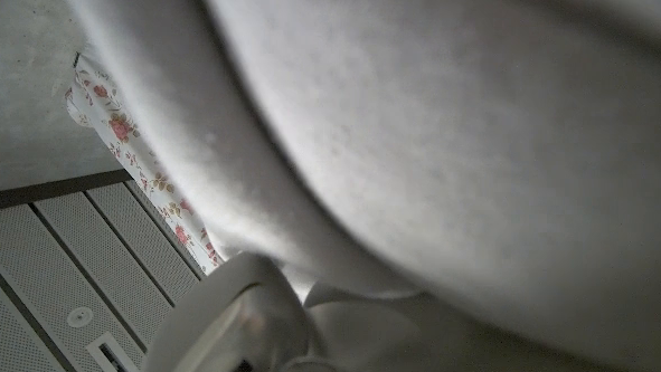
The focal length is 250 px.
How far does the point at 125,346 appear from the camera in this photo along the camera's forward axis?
1.05 metres

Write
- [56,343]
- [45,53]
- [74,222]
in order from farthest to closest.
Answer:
[74,222], [56,343], [45,53]

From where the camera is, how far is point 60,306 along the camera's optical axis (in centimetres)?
98.1

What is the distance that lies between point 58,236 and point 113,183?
383 millimetres

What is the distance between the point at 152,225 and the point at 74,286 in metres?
0.45

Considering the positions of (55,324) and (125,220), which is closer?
(55,324)

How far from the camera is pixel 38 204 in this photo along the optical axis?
3.635ft

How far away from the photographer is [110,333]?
1.04 m

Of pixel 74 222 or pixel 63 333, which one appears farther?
pixel 74 222

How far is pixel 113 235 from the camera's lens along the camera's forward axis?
4.151 ft

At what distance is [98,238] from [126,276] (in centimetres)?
22.4

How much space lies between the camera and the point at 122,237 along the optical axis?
1.29m

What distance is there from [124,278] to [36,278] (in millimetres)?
288

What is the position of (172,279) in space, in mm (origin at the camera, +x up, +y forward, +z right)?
(-469, 1331, -857)

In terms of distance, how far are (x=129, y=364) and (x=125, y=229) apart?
2.055 feet

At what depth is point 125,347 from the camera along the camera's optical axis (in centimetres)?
104.8

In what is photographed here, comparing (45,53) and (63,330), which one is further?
(63,330)

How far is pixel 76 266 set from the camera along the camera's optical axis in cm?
108.9

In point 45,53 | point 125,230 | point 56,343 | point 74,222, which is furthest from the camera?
point 125,230

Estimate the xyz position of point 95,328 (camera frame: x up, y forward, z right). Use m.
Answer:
(-0.549, 1.014, -0.979)

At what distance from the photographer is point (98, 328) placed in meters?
1.02

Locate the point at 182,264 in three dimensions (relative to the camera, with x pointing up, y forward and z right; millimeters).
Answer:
(-418, 1423, -856)

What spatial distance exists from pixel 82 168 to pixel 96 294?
579 mm
